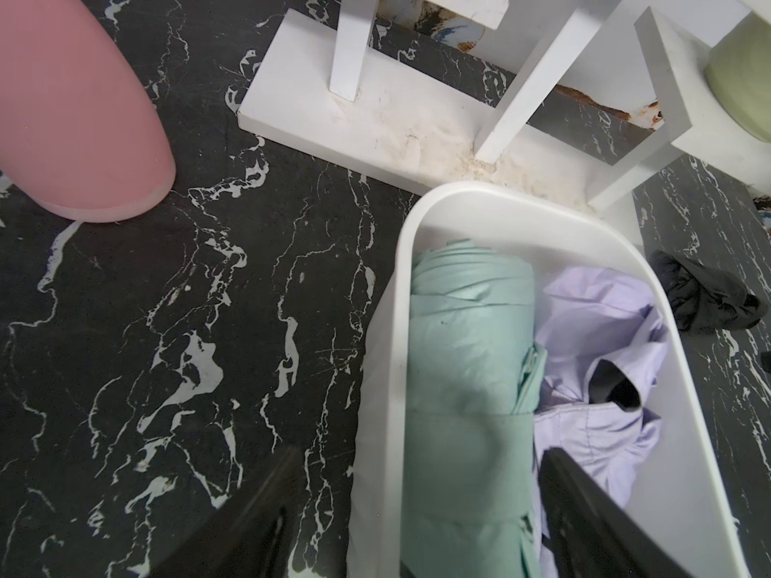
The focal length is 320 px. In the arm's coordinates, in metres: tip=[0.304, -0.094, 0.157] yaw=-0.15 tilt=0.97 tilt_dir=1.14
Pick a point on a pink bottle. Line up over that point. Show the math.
Pink bottle: pixel (64, 123)
Going straight down, the gripper lands at: (402, 462)
Offset right in the picture ≈ -0.158 m
Offset up in the picture ≈ 0.137 m
Picture right, in the arm's axes = (cos(yaw), sin(yaw)) = (cos(-0.15), sin(-0.15)) = (0.989, -0.149)
Picture up, in the arm's axes = (-sin(yaw), cos(yaw)) = (0.149, 0.989)
Move = offset right × picture right + offset up × picture up = -0.158 × (0.989, -0.149) + 0.137 × (0.149, 0.989) = (-0.136, 0.159) m
Goal = tip + move = (0.304, -0.094) + (-0.136, 0.159) = (0.168, 0.065) m
Length of the move = √((-0.136)² + 0.159²) = 0.209 m
Lined up before the move (within 0.02 m)? 0.209 ≥ 0.02, so no
